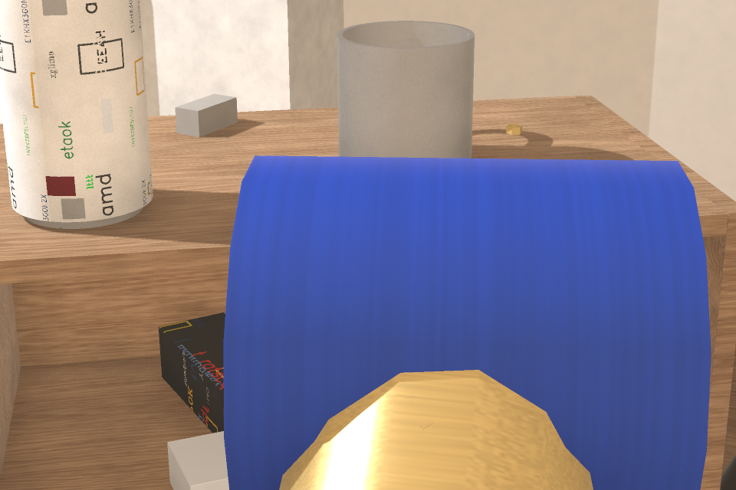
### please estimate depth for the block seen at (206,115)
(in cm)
85.4 centimeters

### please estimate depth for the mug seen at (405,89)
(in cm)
73.7 centimeters

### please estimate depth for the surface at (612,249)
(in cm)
29.4 centimeters

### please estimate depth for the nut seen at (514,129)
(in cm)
85.0 centimeters

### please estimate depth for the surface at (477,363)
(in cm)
28.8 centimeters

